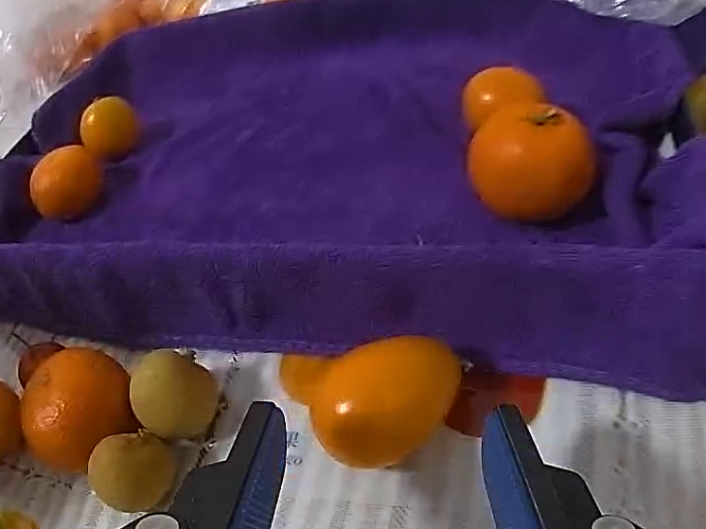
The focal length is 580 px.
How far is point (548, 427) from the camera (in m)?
0.151
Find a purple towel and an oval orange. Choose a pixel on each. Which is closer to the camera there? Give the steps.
Purple towel: pixel (331, 155), depth ~ 24.9 cm
Oval orange: pixel (385, 401), depth ~ 14.1 cm
Compare the depths: 14.1 < 24.9
Closer to the camera: oval orange
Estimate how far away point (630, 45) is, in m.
0.229
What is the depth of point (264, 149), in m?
0.264
